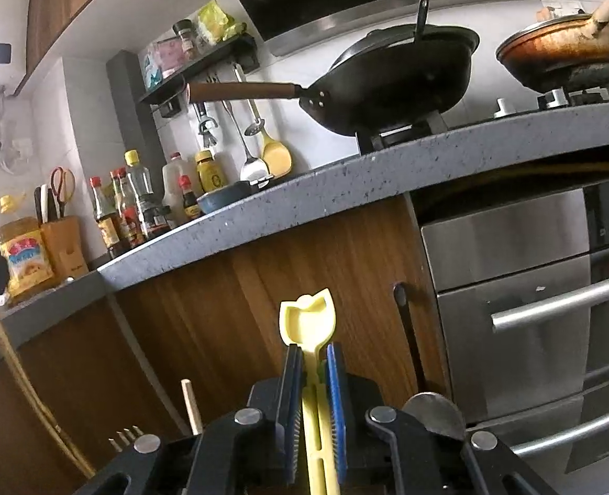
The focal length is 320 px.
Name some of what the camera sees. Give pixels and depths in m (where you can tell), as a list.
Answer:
- yellow plastic utensil (308, 323): 0.132 m
- silver spoon (436, 415): 0.111 m
- wooden chopstick (190, 404)

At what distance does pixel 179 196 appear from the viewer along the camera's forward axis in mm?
870

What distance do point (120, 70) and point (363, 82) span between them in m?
0.95

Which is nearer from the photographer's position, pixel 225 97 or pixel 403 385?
pixel 403 385

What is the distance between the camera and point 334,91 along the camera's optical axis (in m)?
0.48

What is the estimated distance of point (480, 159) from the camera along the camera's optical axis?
25.6 centimetres

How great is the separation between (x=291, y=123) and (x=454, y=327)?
2.430ft

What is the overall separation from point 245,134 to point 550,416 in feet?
3.01

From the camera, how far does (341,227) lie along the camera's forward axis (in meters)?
0.34

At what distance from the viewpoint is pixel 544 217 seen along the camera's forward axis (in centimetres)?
27.3

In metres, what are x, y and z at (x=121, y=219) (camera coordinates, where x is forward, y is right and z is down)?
(0.752, -0.480, -0.082)

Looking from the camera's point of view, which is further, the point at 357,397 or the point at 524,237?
the point at 524,237

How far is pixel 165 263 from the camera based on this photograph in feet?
1.26

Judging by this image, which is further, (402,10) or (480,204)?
(402,10)

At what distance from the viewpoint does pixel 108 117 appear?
0.90m

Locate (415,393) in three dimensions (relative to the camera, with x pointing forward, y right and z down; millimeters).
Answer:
(364, 142, 184)

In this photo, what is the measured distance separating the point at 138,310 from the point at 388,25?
933 mm

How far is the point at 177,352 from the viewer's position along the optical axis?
0.46 meters
